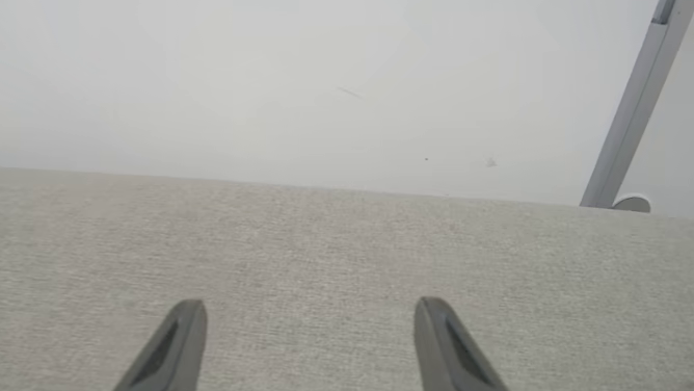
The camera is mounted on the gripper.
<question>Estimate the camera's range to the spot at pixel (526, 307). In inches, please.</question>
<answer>Around 11.0 in.</answer>
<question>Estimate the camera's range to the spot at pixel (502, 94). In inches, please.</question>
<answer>Around 20.2 in.</answer>
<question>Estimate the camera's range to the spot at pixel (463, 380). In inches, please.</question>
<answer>Around 3.2 in.</answer>
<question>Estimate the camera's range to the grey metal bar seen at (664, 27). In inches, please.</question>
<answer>Around 19.6 in.</answer>
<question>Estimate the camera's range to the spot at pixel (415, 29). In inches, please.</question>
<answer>Around 18.8 in.</answer>
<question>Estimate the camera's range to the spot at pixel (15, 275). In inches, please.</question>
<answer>Around 10.2 in.</answer>
